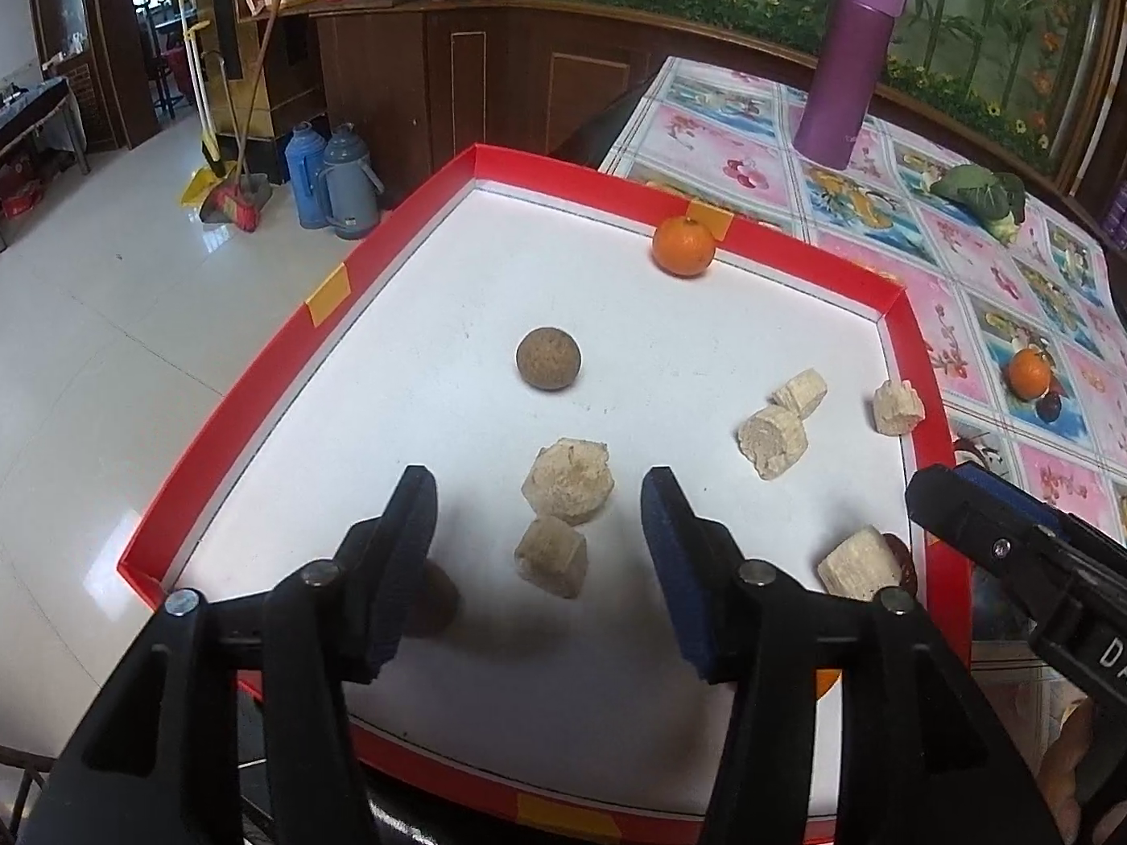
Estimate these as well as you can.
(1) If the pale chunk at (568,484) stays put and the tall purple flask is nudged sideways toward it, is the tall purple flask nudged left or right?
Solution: left
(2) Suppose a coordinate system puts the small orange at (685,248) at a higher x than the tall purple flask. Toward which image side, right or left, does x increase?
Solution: left
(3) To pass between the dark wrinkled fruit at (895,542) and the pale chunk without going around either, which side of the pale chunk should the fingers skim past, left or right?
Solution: right
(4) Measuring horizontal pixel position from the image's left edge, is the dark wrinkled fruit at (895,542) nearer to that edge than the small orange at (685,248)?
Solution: no
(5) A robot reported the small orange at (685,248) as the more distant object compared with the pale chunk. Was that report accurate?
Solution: yes
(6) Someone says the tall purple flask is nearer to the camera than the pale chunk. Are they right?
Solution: no
